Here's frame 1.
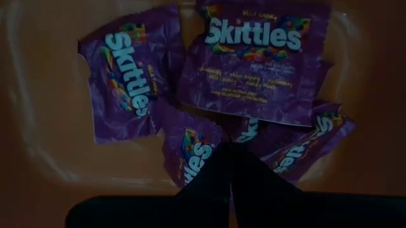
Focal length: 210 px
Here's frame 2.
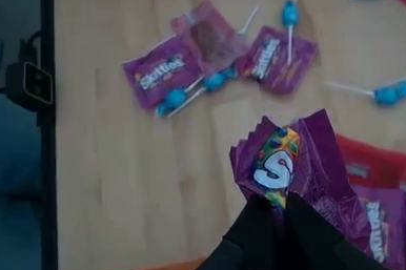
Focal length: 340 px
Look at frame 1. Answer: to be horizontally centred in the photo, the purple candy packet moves right.
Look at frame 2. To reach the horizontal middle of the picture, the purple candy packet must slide left.
